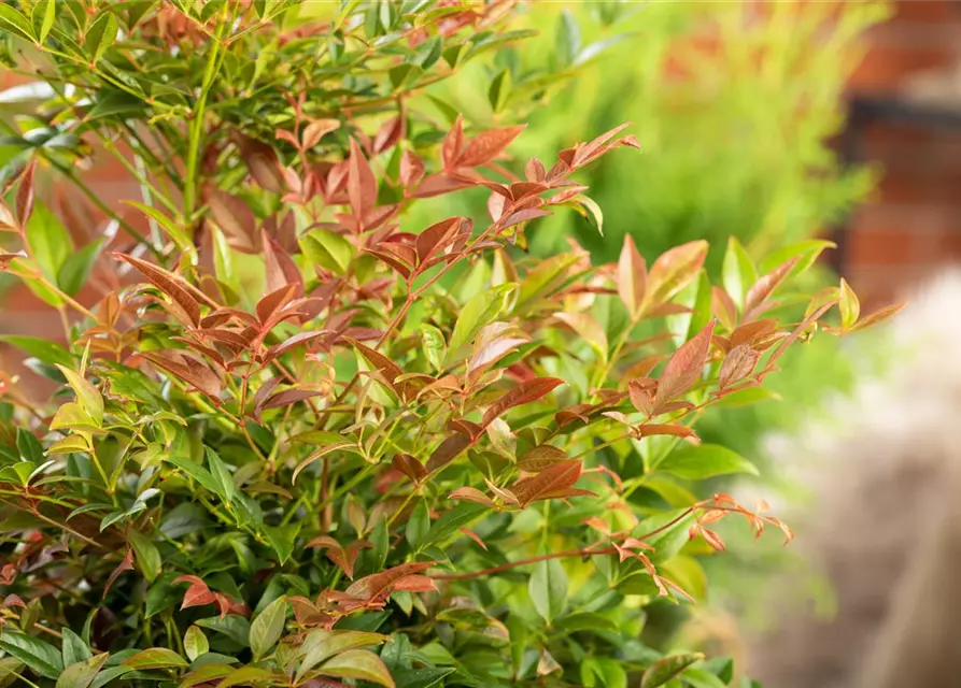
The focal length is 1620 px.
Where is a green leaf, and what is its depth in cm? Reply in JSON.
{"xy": [705, 462], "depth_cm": 76.6}
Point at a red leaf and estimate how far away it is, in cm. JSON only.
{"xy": [170, 286], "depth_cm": 61.0}
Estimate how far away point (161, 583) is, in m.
0.678
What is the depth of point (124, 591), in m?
0.746
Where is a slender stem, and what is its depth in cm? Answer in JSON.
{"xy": [199, 131], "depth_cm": 72.0}
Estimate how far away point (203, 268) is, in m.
0.695
